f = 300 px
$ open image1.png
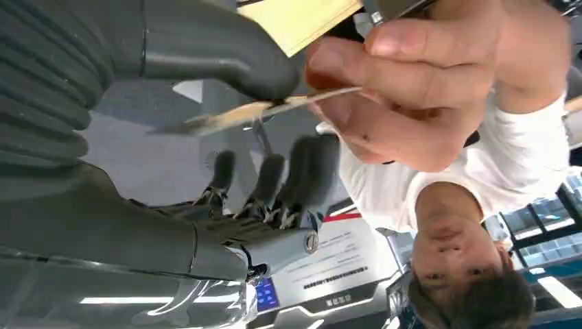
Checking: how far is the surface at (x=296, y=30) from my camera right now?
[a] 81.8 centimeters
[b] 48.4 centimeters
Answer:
b
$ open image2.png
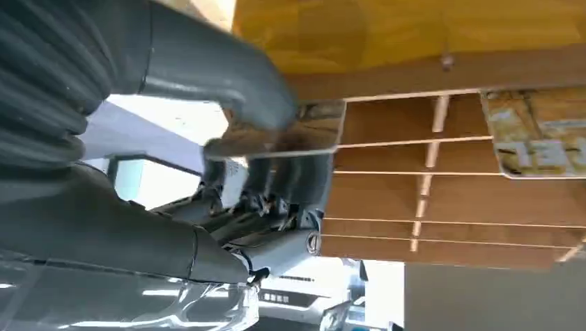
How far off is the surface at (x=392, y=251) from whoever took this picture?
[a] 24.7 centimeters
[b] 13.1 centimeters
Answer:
a
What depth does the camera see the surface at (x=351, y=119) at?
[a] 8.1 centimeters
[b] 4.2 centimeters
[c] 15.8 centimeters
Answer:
c
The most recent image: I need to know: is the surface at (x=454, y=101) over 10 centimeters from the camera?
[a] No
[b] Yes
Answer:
b
